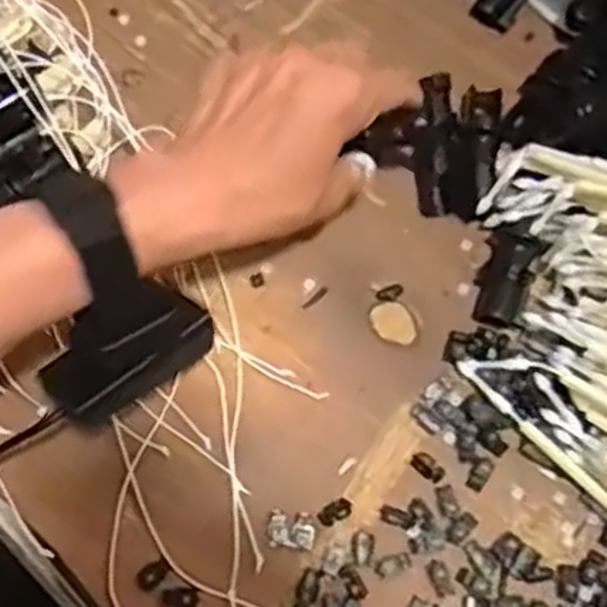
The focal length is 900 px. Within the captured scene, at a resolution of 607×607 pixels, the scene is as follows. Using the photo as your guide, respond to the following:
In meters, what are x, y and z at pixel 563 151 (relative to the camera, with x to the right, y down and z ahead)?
(0.118, -0.070, 0.432)

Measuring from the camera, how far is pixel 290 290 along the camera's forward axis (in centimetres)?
43.7

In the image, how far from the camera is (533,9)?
19.13 inches

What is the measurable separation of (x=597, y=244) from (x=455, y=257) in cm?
6.4

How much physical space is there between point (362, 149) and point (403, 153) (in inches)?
2.08

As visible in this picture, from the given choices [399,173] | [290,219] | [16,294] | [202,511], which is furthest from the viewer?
[399,173]

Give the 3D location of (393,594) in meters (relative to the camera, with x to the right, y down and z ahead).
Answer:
(0.039, 0.128, 0.407)

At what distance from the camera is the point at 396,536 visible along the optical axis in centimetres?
41.4

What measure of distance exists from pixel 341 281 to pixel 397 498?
0.343 ft

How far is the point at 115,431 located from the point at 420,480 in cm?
14.1

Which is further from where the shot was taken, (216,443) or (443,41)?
(443,41)

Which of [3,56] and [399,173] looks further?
[399,173]

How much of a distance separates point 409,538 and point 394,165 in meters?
0.181

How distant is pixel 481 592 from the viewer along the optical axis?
1.348 feet

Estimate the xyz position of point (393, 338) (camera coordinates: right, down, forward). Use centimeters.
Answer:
(4.2, 1.6, 43.8)

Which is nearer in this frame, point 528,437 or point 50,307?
point 50,307

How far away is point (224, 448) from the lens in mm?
412

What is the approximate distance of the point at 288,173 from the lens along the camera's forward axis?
36.0 centimetres

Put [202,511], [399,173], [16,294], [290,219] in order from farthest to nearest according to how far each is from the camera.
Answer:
1. [399,173]
2. [202,511]
3. [290,219]
4. [16,294]

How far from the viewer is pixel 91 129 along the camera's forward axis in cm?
43.3

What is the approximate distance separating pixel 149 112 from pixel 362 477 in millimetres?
208

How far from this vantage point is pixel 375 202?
454 millimetres

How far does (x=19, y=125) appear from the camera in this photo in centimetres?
41.0
